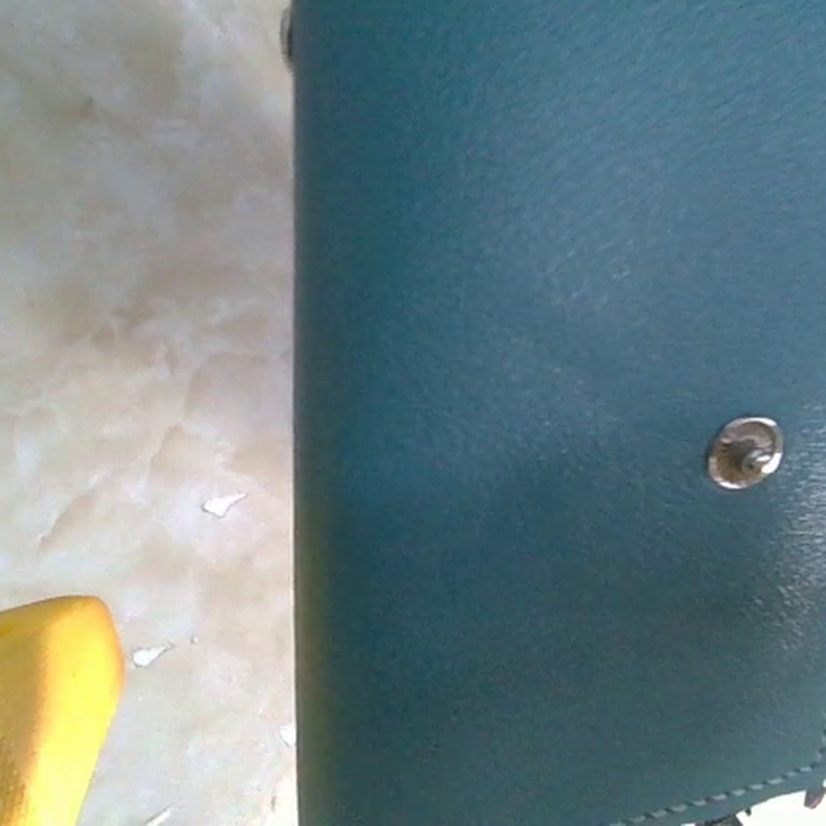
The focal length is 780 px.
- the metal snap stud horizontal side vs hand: right
